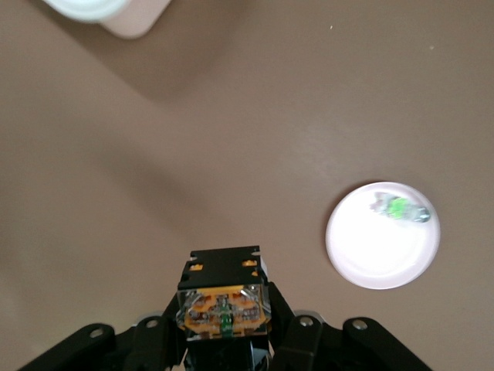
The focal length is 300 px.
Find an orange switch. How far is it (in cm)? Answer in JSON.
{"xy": [224, 304], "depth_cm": 11.4}
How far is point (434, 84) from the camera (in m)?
0.486
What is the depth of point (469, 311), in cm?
52.5
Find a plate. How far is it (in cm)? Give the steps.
Position in the image: (370, 255)
Edges: (326, 235), (440, 235)
Size in the image = 440 - 326 = 114 px
Actual size ≈ 19.9 cm
Depth = focal length · actual size / size in the image = 300 · 19.9 / 114 = 52.4 cm
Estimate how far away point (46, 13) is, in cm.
47.7
